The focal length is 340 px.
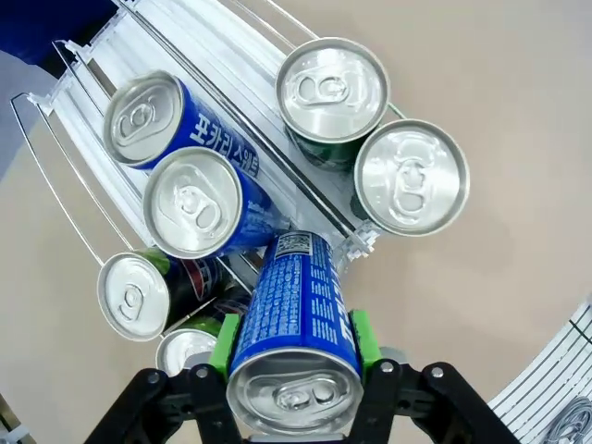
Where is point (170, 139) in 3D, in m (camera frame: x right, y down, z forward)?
(-0.060, -0.040, 0.147)

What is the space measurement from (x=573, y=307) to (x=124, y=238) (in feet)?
1.576

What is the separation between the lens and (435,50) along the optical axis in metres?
0.268

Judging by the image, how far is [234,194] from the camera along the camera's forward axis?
0.476 feet

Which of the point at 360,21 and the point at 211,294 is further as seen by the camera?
the point at 360,21

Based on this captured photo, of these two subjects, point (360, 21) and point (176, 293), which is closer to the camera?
point (176, 293)

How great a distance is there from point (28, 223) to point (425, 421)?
17.51 inches

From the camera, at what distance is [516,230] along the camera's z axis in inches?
10.54

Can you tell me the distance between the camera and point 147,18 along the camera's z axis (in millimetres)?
290

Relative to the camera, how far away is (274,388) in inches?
4.17

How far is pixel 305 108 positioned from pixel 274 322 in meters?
0.091

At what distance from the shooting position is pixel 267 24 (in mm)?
280

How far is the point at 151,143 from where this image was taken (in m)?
0.151

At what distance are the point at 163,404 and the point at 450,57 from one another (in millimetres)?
337

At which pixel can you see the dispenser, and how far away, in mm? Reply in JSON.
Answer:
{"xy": [217, 47], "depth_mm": 283}

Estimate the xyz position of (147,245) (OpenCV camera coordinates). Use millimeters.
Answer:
(-143, 20, 297)

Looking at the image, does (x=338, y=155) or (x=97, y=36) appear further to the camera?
(x=97, y=36)

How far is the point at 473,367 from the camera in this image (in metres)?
0.276
